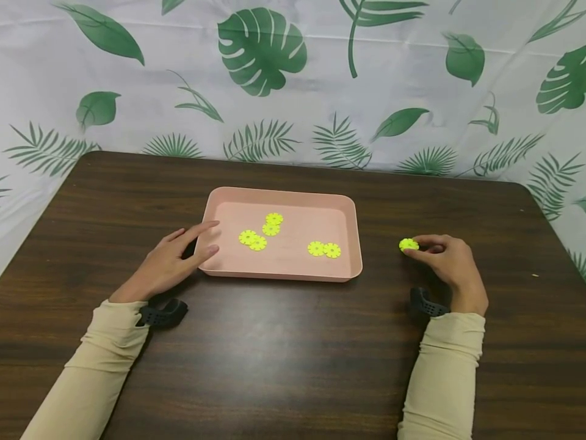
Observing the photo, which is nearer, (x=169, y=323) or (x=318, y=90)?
(x=169, y=323)

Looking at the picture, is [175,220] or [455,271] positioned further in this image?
[175,220]

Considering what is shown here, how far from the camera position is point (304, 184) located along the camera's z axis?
644 millimetres

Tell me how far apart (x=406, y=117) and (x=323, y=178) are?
223mm

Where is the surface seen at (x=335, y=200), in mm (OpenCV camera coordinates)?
(88, -44, 603)

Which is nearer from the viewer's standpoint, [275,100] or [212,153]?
[275,100]

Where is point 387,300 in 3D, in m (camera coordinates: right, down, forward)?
(0.159, 0.150, 0.489)

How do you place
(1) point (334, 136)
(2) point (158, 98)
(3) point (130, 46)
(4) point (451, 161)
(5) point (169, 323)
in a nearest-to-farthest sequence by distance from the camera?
(5) point (169, 323) < (3) point (130, 46) < (2) point (158, 98) < (1) point (334, 136) < (4) point (451, 161)

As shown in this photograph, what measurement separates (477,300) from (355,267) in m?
0.189

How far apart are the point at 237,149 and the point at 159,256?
0.317 meters

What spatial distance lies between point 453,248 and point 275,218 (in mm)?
312

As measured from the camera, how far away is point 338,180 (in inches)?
26.60

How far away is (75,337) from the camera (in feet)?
1.314

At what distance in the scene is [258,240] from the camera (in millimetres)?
525

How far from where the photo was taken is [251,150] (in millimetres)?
649

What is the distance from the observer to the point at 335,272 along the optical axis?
0.503 metres

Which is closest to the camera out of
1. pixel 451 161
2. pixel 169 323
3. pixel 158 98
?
pixel 169 323

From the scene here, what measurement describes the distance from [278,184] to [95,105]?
14.90 inches

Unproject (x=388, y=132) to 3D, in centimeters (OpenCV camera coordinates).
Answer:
(20.8, -21.1, 63.1)

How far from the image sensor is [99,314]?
382 millimetres

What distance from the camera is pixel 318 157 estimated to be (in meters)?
0.670

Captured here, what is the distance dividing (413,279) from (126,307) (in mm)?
456

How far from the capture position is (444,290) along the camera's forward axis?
0.502 meters
